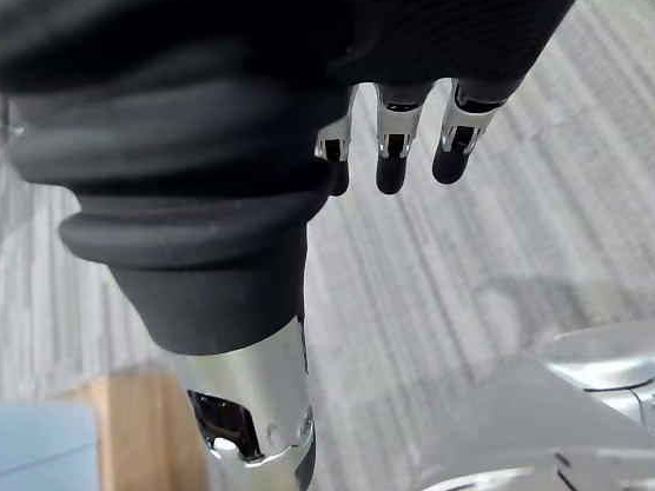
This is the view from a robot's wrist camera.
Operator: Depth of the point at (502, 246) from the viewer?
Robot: 55.7 centimeters
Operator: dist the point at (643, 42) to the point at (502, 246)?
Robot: 37.2 centimeters
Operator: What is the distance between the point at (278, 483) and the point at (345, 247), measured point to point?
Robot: 59.9 centimeters
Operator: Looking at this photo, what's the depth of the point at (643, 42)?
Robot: 54.4 centimeters
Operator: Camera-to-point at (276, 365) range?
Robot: 7.0 centimeters
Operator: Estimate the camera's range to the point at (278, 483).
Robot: 8.4 centimeters
